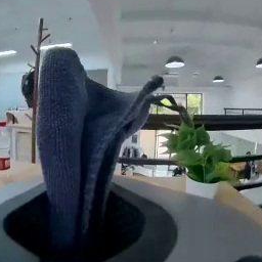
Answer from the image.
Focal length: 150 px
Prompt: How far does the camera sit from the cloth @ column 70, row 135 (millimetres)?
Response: Along the camera's viewing axis, the cloth @ column 70, row 135 is 68 mm out.

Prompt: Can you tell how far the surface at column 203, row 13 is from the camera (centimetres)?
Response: Relative to the camera, the surface at column 203, row 13 sits at a depth of 348.7 cm.

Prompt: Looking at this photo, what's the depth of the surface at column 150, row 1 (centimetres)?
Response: From the viewpoint of this photo, the surface at column 150, row 1 is 298.4 cm away.

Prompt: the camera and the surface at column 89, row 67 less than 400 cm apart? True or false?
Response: False

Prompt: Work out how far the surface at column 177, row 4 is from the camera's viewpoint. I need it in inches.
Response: Along the camera's viewing axis, the surface at column 177, row 4 is 123.8 in out.

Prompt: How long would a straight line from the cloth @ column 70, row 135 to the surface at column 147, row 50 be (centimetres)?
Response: Measured point to point, the cloth @ column 70, row 135 and the surface at column 147, row 50 are 598.5 cm apart.

